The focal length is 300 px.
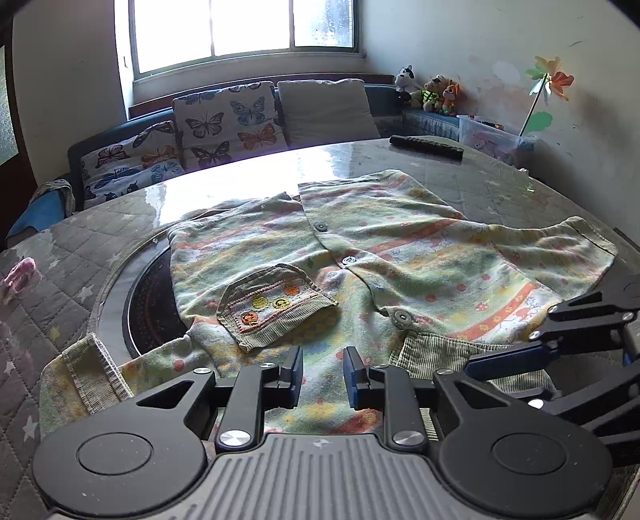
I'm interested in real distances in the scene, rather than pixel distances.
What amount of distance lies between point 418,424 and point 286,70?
110.09 inches

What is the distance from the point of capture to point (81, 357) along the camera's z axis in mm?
163

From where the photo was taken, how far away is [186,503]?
37 mm

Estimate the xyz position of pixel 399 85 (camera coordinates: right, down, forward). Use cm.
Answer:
(58.6, -153.6, 190.1)

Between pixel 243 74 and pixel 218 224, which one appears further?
pixel 243 74

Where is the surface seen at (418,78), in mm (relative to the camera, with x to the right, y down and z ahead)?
(744, -1597, 1855)

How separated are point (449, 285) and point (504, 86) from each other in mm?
1859

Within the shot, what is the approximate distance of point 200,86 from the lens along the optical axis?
6.122 ft

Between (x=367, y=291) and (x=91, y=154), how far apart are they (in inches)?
72.40

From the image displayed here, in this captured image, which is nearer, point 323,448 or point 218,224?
point 323,448

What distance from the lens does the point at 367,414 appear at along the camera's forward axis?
0.522 ft

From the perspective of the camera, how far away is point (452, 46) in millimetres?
1436

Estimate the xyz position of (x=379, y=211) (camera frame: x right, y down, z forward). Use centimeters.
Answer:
(6.6, -8.3, 34.2)

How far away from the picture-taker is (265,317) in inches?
8.81

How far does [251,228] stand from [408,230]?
17.6 cm

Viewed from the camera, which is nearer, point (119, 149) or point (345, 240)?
point (345, 240)

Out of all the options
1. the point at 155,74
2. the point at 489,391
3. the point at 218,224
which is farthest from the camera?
the point at 155,74

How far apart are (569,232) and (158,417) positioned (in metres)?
0.48

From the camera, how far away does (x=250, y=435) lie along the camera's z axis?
2.40 inches

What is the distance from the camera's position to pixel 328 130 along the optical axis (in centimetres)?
168.6

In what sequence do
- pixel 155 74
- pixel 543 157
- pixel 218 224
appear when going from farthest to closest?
pixel 155 74, pixel 543 157, pixel 218 224

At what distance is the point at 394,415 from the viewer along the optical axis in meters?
0.07

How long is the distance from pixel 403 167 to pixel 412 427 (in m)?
0.49
